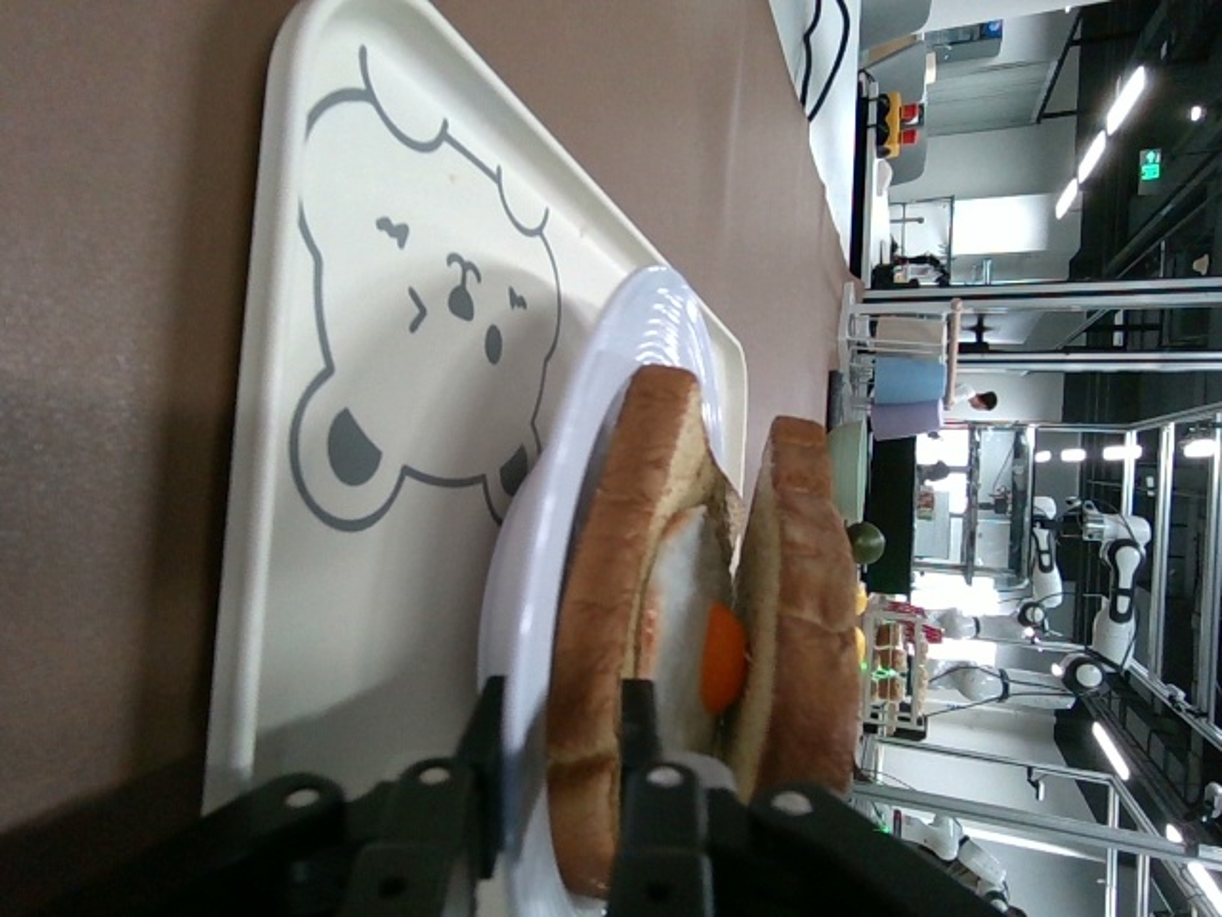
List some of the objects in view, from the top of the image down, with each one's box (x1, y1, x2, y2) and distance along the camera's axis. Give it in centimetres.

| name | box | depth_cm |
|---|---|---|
| white bear tray | [206, 0, 663, 808] | 17.9 |
| white wire rack | [838, 283, 962, 409] | 122.9 |
| blue cloth | [873, 355, 947, 405] | 118.3 |
| bread sandwich | [546, 365, 861, 898] | 17.4 |
| purple cloth | [871, 399, 943, 441] | 122.2 |

